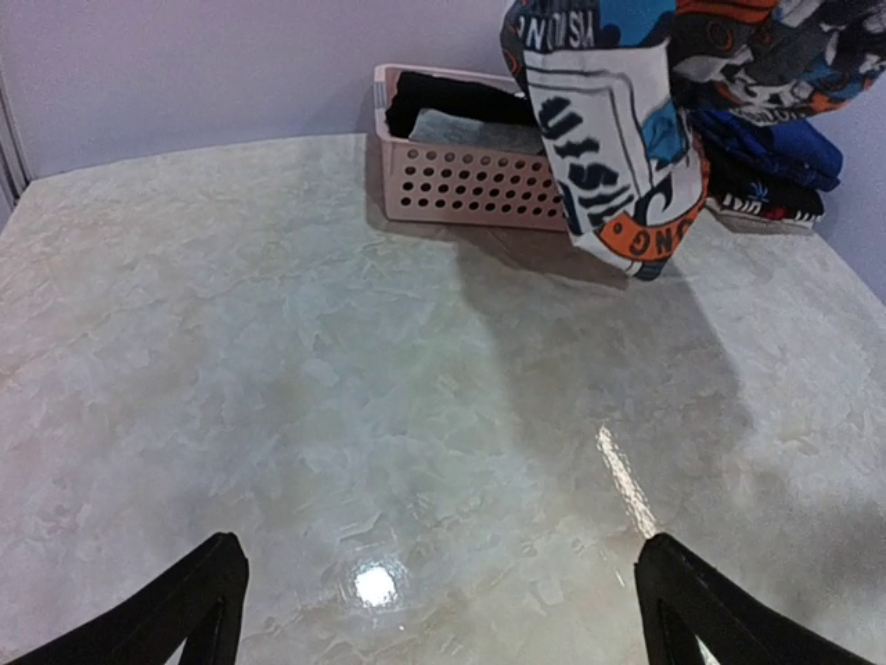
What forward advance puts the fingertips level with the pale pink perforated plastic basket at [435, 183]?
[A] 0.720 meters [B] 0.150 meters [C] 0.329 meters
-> [C] 0.329 meters
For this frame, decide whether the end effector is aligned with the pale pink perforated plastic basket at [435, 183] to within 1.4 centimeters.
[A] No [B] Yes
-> [A] No
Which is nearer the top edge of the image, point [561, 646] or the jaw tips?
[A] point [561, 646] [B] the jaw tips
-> [B] the jaw tips
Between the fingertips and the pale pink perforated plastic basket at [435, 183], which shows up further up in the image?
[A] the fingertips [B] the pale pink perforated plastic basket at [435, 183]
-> [B] the pale pink perforated plastic basket at [435, 183]
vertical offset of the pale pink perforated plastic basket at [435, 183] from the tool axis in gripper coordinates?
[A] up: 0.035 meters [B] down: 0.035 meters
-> [A] up: 0.035 meters
